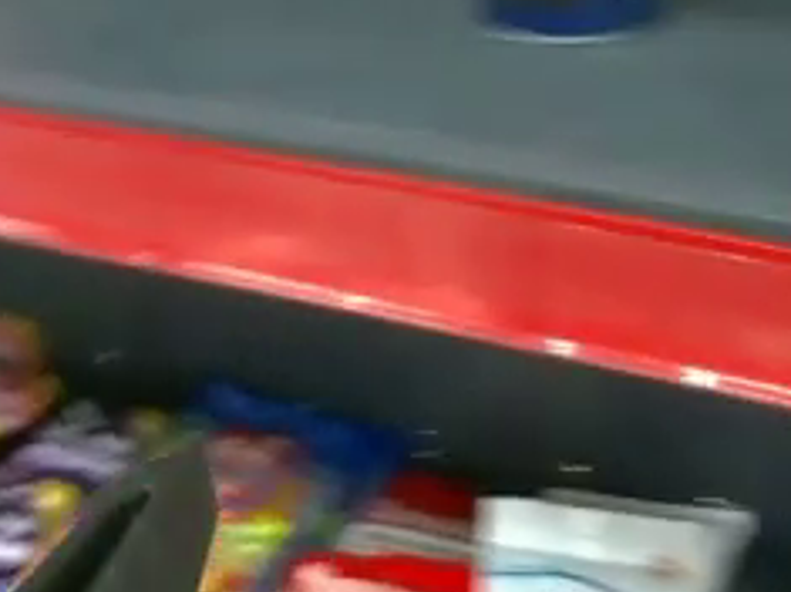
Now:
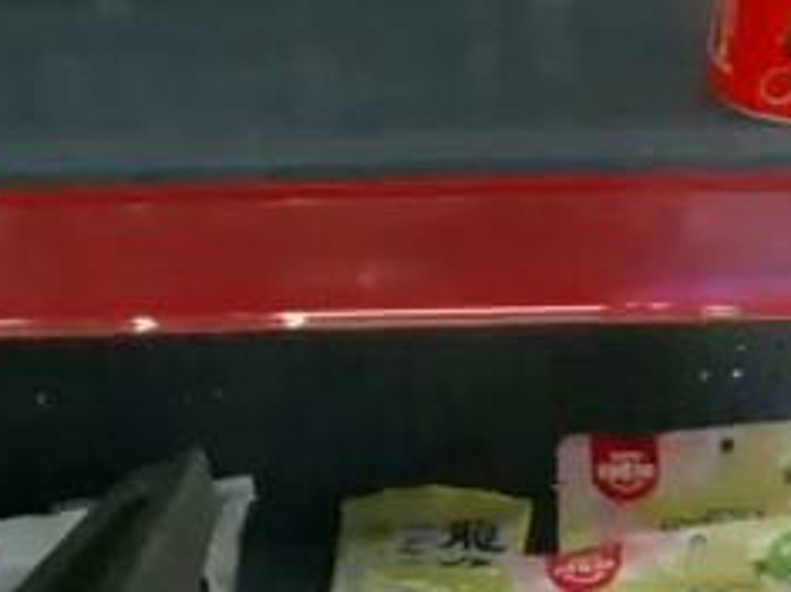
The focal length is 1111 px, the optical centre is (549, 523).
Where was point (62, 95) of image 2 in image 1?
out of view
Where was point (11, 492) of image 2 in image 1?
[510, 464]
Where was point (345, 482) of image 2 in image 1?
out of view
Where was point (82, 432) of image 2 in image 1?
[598, 427]
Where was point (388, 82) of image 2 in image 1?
out of view
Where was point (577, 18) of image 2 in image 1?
out of view
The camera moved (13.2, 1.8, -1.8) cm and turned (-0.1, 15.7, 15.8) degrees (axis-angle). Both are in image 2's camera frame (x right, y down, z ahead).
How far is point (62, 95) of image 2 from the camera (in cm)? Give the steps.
Match in image 1: out of view, so can't triangulate
Depth by eye ≈ 34.1 cm
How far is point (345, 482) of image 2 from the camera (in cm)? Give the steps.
Match in image 1: out of view, so can't triangulate
Depth by eye ≈ 80.4 cm
